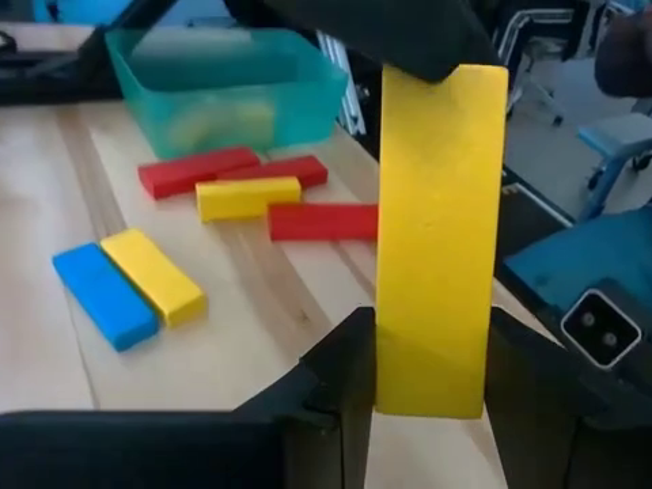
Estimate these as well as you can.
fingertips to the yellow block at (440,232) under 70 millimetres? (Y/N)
Y.
